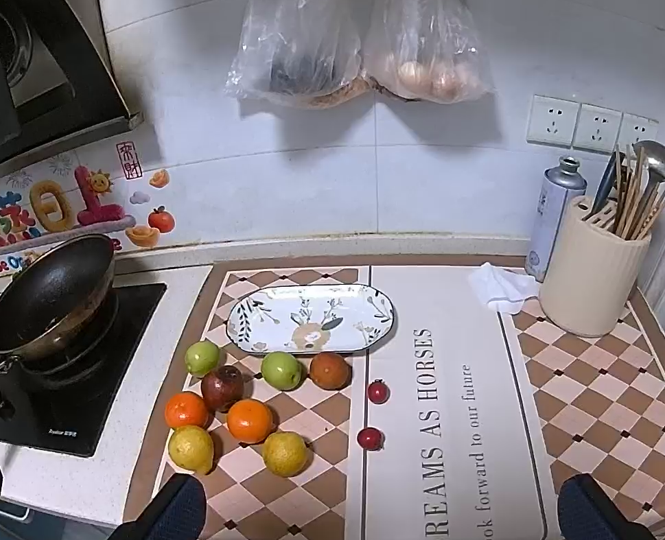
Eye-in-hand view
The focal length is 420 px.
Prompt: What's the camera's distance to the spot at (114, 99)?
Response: approx. 57.9 centimetres

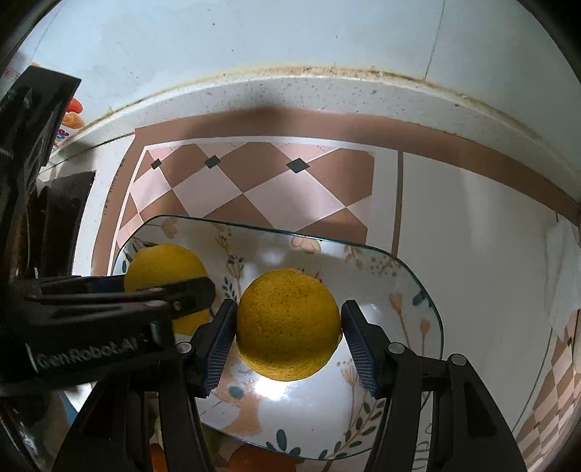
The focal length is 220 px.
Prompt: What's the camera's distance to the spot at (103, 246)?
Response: approx. 21.0 centimetres

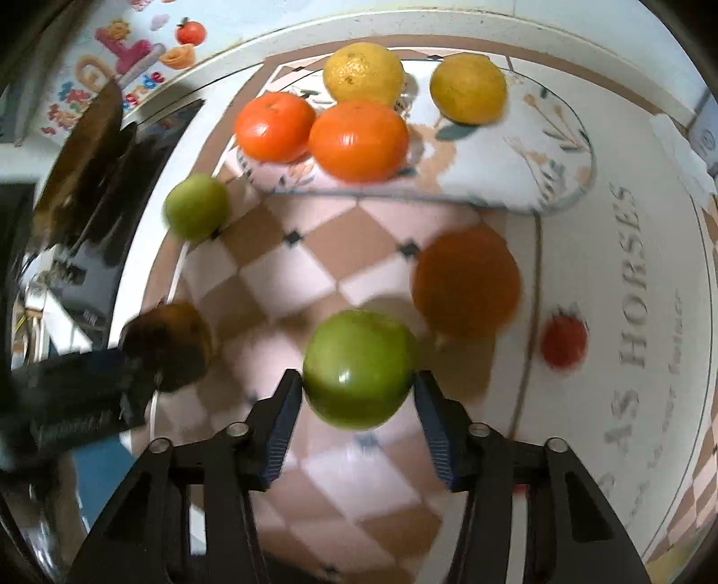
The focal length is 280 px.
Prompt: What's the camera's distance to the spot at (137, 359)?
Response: approx. 9.7 centimetres

